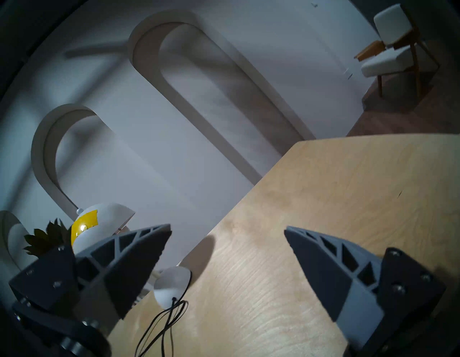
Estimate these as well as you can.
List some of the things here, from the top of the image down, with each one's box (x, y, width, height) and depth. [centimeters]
- white desk lamp: [71, 203, 120, 106]; 33.4 cm
- black cable: [134, 299, 54, 58]; 36.1 cm

